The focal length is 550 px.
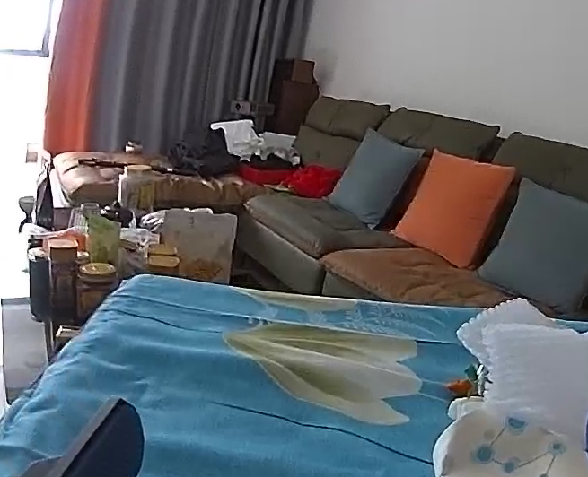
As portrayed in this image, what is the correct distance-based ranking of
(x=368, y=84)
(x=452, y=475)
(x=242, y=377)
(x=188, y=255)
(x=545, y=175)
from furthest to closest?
(x=368, y=84) > (x=545, y=175) > (x=188, y=255) > (x=242, y=377) > (x=452, y=475)

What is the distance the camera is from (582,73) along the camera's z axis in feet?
6.762

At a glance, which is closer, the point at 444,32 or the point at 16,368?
the point at 16,368

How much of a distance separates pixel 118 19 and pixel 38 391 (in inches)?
149.96

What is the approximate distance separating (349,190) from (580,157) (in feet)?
3.535

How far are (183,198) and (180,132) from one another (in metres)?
1.636

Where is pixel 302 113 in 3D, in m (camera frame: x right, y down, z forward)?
(0.049, -0.904, 3.933)

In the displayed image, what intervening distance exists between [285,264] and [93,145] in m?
2.220

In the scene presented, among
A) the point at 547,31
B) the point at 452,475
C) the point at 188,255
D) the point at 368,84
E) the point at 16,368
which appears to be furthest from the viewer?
the point at 368,84

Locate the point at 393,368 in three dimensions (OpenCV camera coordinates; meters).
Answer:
(0.074, 0.098, 0.403)

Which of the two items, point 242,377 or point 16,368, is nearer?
point 242,377

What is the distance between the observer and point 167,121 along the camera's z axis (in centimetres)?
394.2

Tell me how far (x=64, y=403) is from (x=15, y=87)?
3.947 meters

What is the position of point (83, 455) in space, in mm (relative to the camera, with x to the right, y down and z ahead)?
(-38, 37, 86)

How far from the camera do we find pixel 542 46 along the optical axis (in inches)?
88.63

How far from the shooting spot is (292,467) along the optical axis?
0.278 metres

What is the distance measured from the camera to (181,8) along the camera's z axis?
3751 millimetres

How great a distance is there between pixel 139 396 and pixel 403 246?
1.851 meters

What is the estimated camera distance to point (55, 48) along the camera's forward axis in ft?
11.214

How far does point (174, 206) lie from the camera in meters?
2.493

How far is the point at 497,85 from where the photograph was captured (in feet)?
8.194

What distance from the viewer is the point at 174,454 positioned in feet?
0.894

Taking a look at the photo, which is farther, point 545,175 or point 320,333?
point 545,175
